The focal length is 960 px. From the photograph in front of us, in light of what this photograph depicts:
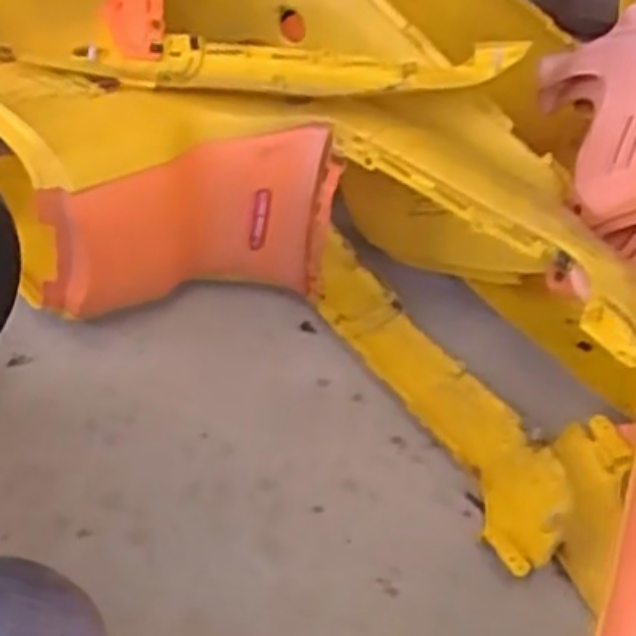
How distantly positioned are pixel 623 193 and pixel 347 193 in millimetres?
385

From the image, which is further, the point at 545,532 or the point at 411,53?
the point at 411,53

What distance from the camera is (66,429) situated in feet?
3.43

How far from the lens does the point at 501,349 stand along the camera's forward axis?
1.33m

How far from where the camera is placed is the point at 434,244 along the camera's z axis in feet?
4.21

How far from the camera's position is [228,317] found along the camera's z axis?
1220 millimetres

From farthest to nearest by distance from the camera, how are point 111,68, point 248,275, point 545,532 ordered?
point 248,275 > point 111,68 > point 545,532

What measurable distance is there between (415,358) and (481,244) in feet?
0.52

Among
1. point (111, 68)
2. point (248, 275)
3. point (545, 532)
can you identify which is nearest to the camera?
point (545, 532)

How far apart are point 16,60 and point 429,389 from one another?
64.5 centimetres

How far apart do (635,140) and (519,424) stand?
0.33 metres

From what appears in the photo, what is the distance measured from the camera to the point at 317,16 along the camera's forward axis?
4.001 ft

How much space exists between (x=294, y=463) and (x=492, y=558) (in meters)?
0.22

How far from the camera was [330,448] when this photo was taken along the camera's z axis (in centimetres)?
108.2

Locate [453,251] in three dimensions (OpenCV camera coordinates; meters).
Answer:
(0.167, -0.084, 1.265)

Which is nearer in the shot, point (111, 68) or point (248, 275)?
point (111, 68)

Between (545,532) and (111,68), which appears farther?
(111,68)

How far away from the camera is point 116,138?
1047 millimetres

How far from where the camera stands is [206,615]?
0.90 meters

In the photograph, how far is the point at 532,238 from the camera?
36.61 inches

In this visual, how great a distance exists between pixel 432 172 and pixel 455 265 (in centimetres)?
25.8

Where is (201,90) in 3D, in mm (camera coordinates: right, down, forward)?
(-139, -268, 1129)

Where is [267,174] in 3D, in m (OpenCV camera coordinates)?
(-0.062, -0.169, 1.140)
